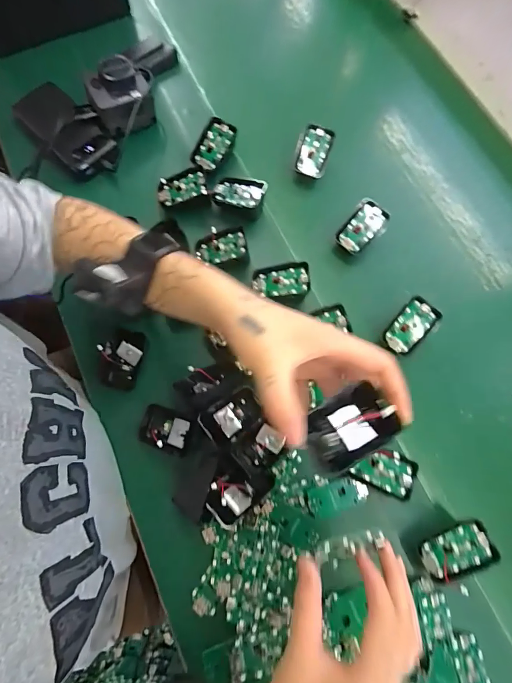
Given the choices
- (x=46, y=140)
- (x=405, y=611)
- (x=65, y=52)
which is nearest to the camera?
(x=405, y=611)

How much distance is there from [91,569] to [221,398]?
0.631 feet

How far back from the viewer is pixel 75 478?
0.892 ft

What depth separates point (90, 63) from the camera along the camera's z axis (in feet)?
1.91

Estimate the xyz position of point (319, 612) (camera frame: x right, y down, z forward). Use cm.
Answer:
(4.3, 18.6, 24.3)

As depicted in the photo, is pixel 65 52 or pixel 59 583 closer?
pixel 59 583

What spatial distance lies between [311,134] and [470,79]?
13.70 inches

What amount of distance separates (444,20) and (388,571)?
0.88 metres

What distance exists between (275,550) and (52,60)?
0.78m

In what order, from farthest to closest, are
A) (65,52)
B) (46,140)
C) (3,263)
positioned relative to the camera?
(65,52)
(46,140)
(3,263)

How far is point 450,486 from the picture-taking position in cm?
47.9

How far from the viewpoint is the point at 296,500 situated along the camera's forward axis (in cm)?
38.4

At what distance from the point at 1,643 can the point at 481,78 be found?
0.91m

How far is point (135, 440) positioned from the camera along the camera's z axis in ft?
1.32

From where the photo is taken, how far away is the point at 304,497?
1.261ft

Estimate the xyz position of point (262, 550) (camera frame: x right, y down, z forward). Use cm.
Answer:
(0.7, 21.1, 35.9)

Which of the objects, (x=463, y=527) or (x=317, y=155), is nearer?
(x=463, y=527)

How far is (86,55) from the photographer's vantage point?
0.58m

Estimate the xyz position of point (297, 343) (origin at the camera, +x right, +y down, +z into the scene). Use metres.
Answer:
(0.029, 0.001, 0.247)

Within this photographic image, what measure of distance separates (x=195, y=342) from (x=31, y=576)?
0.872 feet

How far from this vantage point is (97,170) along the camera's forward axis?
0.49 metres

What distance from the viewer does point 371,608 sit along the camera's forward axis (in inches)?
9.77
